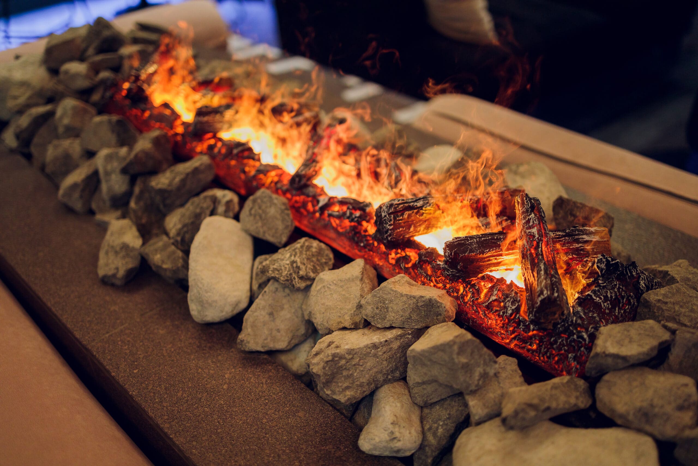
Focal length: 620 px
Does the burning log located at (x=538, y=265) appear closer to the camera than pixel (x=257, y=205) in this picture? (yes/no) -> Yes.
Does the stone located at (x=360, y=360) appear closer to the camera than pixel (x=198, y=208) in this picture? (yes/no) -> Yes.
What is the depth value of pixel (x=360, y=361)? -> 66.8 centimetres.
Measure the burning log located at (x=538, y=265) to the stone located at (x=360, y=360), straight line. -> 21.4 centimetres.
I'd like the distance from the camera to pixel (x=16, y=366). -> 74.3 centimetres.
